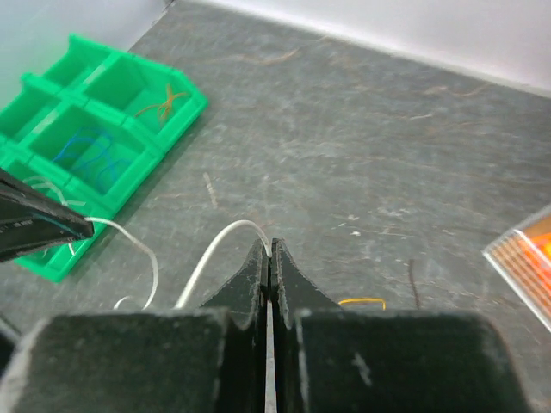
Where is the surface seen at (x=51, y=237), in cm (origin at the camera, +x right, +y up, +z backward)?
(-16.6, -2.3, -24.8)

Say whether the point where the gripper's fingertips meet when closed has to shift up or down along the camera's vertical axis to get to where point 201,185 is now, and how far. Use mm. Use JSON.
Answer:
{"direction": "up", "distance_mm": 52}

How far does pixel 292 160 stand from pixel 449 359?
1.670ft

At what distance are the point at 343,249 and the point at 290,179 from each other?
0.136m

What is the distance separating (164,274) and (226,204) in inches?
5.28

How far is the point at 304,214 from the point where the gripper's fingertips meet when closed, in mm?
341

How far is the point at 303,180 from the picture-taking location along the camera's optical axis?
1.684 ft

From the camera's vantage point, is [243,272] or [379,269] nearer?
[243,272]

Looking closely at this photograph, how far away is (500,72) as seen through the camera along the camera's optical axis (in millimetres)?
557

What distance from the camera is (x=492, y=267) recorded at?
1.383 ft

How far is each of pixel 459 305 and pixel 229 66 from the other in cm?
55.7

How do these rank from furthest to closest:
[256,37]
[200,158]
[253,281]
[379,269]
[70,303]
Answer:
[256,37], [200,158], [70,303], [379,269], [253,281]

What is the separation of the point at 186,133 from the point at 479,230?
0.477 meters

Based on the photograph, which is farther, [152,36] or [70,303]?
[152,36]

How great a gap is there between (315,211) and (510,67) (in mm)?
410

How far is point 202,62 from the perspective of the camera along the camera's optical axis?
2.181ft

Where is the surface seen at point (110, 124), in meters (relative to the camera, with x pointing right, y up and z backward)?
(-0.258, 0.131, -0.527)

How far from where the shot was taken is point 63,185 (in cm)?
46.8

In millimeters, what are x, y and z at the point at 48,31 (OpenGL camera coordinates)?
(-435, 339, -642)

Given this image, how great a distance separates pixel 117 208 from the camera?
0.497m

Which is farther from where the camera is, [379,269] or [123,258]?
[123,258]

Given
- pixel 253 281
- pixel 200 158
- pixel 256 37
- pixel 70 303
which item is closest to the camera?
pixel 253 281

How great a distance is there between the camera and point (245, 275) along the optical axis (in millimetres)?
105

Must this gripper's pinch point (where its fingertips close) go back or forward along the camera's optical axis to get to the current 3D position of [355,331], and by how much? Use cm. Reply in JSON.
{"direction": "back", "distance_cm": 11.3}

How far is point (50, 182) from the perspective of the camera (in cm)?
53.3

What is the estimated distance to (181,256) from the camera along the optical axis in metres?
0.482

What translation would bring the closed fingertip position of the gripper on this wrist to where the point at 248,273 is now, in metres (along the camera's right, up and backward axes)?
(-0.006, -0.003, 0.043)
